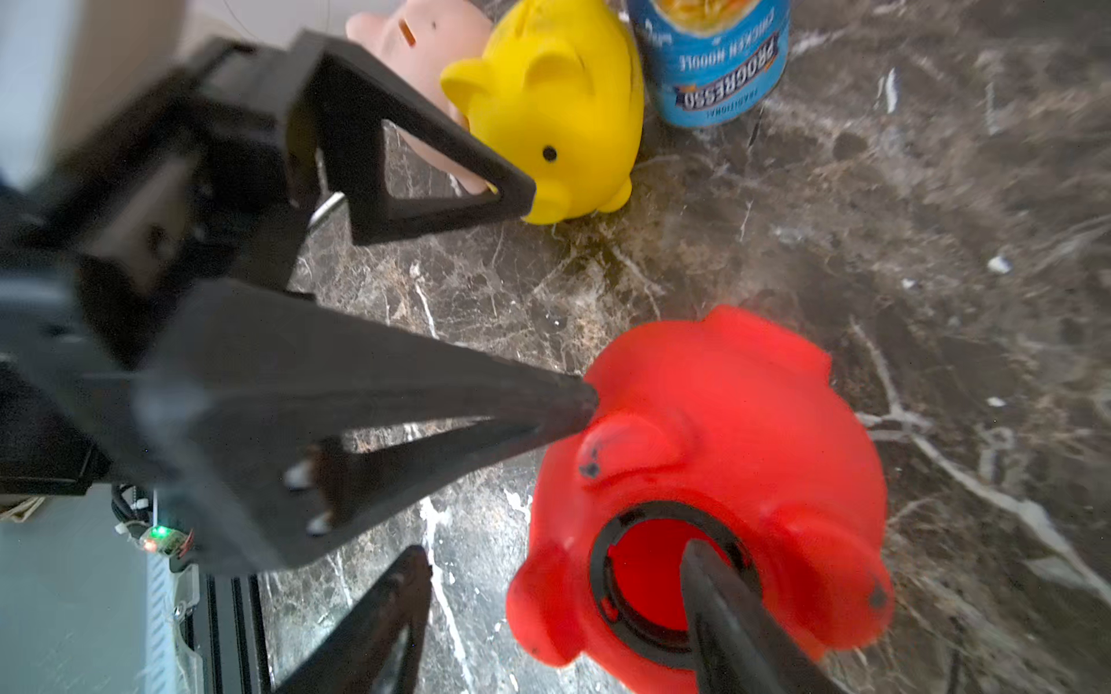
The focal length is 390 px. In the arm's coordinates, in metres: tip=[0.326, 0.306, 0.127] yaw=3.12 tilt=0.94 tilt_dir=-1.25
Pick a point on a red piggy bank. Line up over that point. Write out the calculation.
Red piggy bank: at (723, 449)
Spot straight below the gripper: (576, 562)
Error right in the picture ~ 0.041 m
Error up in the picture ~ 0.026 m
Picture right, in the arm's axes = (cos(yaw), sin(yaw)) = (cos(3.12), sin(3.12)) = (-1.000, 0.022)
Picture up, in the arm's axes = (-sin(yaw), cos(yaw)) = (-0.022, -1.000)
Move = error right * picture right + error up * picture up = 0.041 * (-1.000, 0.022) + 0.026 * (-0.022, -1.000) = (-0.042, -0.025) m
Goal = tip + move = (0.326, 0.306) + (-0.042, -0.025) = (0.284, 0.281) m
Length of the move = sqrt((-0.042)**2 + (-0.025)**2) = 0.049 m
Lined up already (within 0.02 m)? 0.049 >= 0.02, so no
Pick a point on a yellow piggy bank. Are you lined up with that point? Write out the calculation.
Yellow piggy bank: at (550, 97)
Spot straight below the gripper: (576, 562)
Error right in the picture ~ -0.012 m
Error up in the picture ~ 0.185 m
Picture right, in the arm's axes = (cos(yaw), sin(yaw)) = (cos(3.12), sin(3.12)) = (-1.000, 0.022)
Picture up, in the arm's axes = (-sin(yaw), cos(yaw)) = (-0.022, -1.000)
Move = error right * picture right + error up * picture up = -0.012 * (-1.000, 0.022) + 0.185 * (-0.022, -1.000) = (0.008, -0.185) m
Goal = tip + move = (0.326, 0.306) + (0.008, -0.185) = (0.334, 0.121) m
Length of the move = sqrt(0.008**2 + (-0.185)**2) = 0.185 m
Lined up (within 0.02 m)? 0.185 >= 0.02, so no
